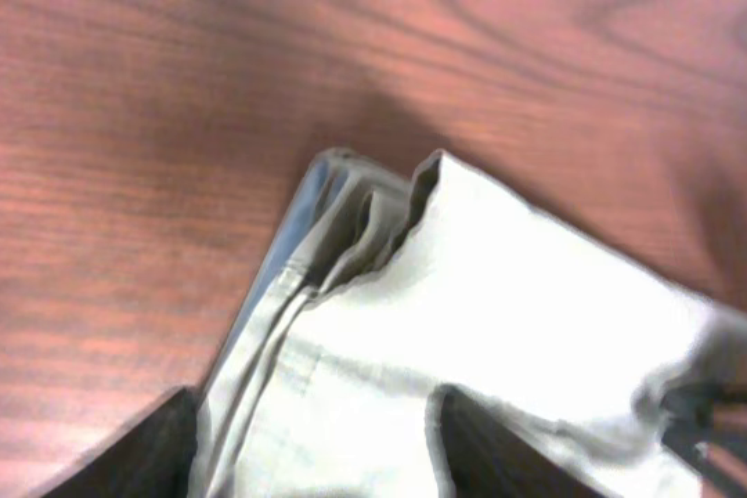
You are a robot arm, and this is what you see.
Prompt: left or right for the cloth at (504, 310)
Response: right

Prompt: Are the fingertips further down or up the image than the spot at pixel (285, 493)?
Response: up

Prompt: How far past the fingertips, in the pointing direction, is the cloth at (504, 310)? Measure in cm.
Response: approximately 12.3cm

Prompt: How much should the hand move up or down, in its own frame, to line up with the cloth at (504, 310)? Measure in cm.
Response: down: 5.7cm

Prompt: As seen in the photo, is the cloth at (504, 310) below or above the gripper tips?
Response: above

